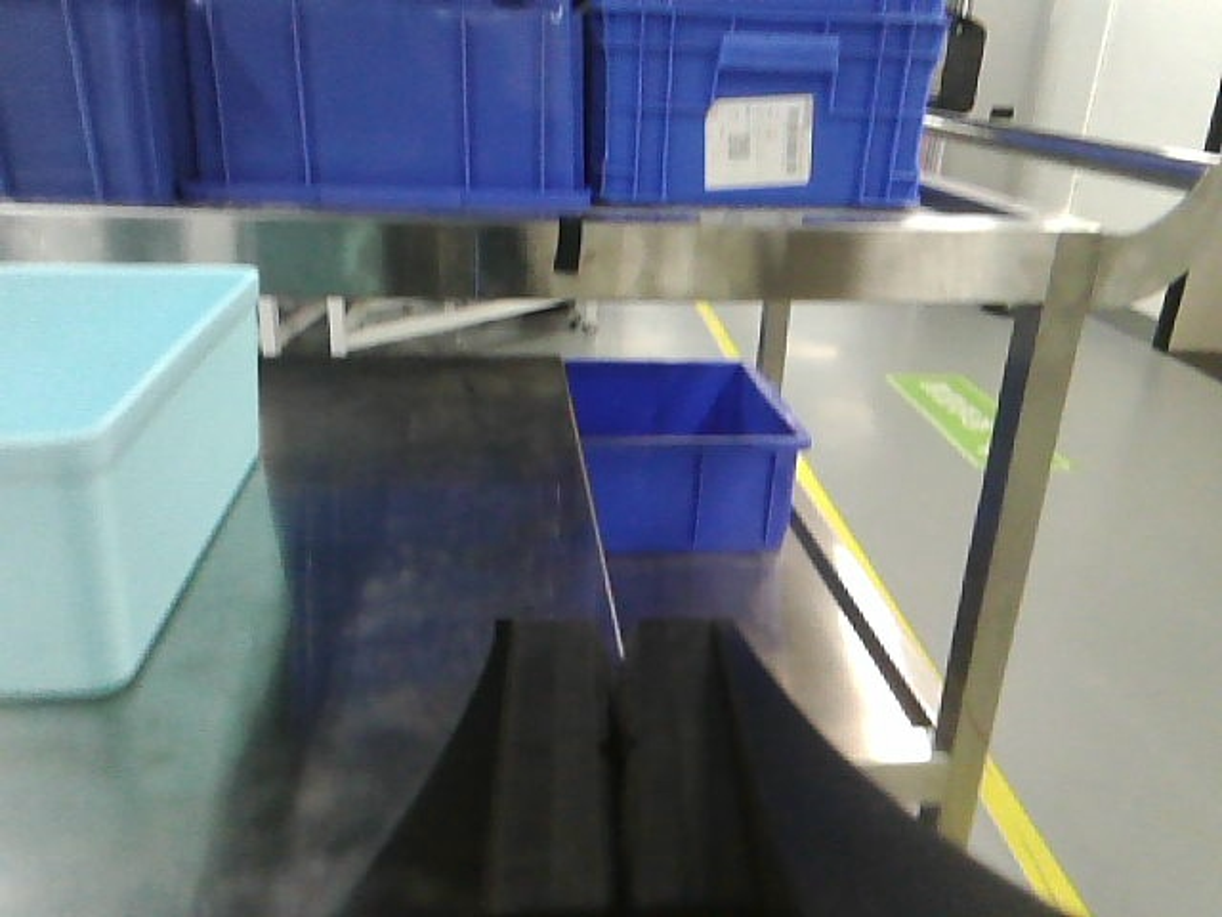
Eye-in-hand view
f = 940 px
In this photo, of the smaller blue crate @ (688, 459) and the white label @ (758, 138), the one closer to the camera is the white label.
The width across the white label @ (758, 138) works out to 9 cm.
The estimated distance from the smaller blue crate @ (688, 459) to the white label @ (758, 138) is 45 cm.
